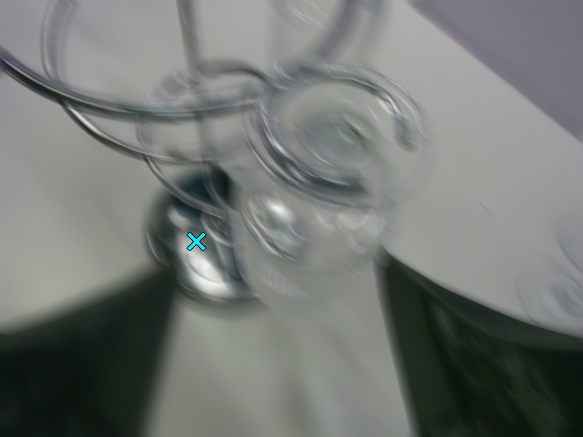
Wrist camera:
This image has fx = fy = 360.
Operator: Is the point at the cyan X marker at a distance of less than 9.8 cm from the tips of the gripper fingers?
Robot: No.
